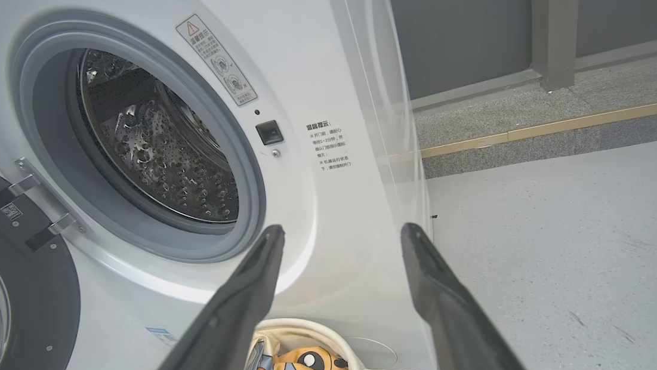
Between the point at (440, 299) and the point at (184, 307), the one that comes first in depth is the point at (440, 299).
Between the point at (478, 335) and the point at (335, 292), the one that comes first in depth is the point at (478, 335).
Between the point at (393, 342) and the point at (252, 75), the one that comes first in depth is the point at (252, 75).
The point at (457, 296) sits 72 millimeters from the camera.
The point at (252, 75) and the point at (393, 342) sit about 436 millimeters from each other.
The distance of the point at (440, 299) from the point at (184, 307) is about 610 millimeters.
